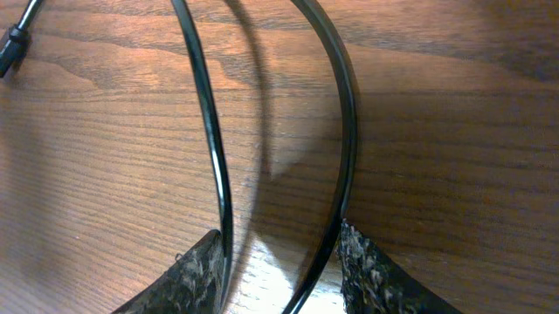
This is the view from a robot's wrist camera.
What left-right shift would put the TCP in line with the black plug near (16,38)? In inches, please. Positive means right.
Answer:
-5.9
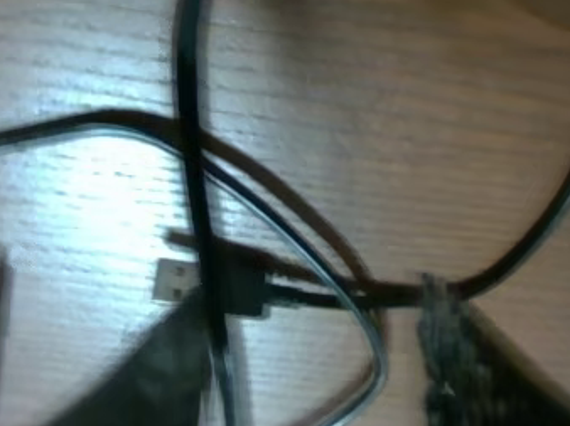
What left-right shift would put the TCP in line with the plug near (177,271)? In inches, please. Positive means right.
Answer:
-1.5
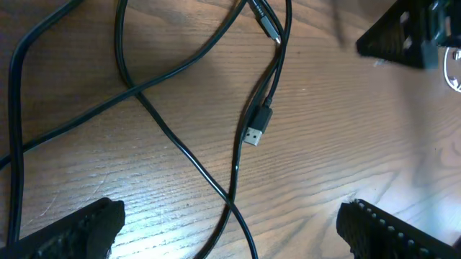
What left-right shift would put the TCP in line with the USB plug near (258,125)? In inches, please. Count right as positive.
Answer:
0.9
